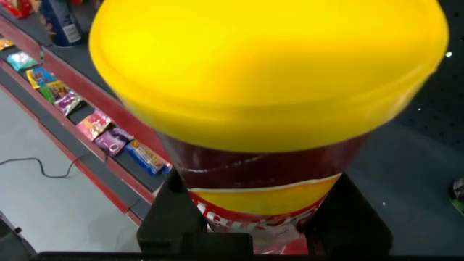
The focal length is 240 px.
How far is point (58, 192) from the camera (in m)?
1.33
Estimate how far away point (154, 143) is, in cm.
39.2
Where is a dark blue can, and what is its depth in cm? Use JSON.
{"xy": [59, 20], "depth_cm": 49.0}
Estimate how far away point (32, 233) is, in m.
1.21
